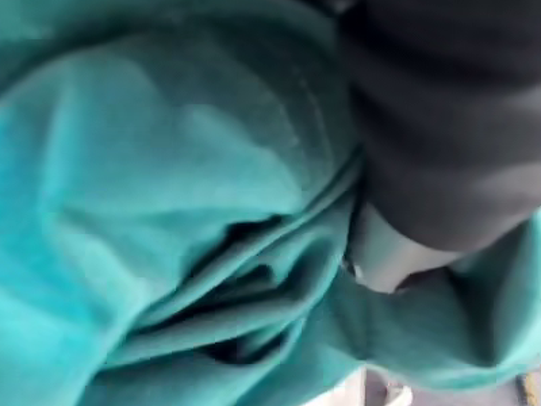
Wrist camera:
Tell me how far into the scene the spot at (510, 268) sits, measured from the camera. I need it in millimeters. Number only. 72
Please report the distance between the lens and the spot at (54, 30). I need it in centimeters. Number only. 7.5
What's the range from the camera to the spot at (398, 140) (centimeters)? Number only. 6.1
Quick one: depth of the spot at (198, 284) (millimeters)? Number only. 87
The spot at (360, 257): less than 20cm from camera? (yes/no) yes
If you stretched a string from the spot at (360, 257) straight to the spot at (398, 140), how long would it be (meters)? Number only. 0.034
